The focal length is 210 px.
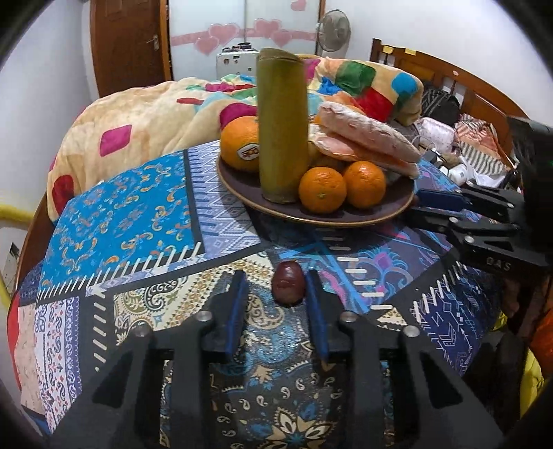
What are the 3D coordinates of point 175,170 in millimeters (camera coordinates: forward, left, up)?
(220, 117, 60)

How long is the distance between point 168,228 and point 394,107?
684 millimetres

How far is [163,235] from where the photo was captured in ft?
0.505

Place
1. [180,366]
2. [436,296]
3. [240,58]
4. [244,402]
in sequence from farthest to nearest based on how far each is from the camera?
[240,58], [436,296], [244,402], [180,366]

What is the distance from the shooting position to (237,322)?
0.081 meters

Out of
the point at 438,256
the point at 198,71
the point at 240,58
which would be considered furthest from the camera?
the point at 198,71

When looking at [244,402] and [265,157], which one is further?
[265,157]

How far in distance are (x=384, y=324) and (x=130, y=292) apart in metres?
0.167

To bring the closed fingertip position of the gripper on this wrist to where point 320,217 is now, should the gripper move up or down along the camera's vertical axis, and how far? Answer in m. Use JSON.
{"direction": "up", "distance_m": 0.038}

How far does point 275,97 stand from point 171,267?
0.134 metres

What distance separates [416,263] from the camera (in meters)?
0.133

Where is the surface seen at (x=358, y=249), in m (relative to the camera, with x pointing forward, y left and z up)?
(0.144, -0.059, -0.020)

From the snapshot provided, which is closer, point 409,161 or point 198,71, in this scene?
point 409,161

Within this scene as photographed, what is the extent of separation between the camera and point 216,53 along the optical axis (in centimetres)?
140.2

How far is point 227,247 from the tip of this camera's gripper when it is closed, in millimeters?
42

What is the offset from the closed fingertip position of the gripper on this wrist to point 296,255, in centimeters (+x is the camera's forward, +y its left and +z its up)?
(1.2, -1.3, 1.3)

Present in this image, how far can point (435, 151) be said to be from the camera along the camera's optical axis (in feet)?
1.862

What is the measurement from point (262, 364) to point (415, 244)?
14.3 centimetres

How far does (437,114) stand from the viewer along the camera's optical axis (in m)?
0.733

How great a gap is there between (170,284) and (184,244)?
35mm

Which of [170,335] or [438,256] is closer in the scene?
[170,335]

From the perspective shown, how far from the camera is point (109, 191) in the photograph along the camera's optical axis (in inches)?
7.60

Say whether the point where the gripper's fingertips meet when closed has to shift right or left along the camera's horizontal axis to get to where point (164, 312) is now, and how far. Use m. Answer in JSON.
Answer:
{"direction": "left", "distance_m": 0.070}

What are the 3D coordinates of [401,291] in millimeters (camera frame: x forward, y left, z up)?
(119, -82, -46)

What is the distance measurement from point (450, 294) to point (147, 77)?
109.40 inches

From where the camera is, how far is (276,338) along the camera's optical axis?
0.337 feet

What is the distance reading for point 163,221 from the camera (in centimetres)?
16.5
